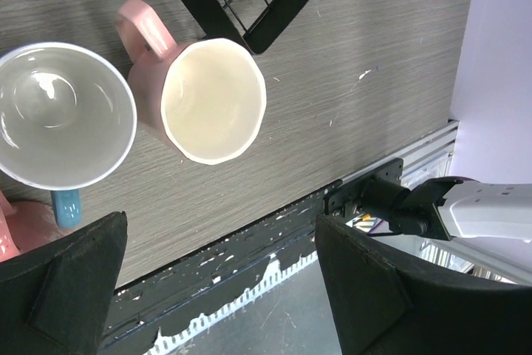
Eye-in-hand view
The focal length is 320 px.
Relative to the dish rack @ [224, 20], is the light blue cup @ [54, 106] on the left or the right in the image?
left
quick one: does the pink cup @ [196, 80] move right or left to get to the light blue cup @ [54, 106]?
left
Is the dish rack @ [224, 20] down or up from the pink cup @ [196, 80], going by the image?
up
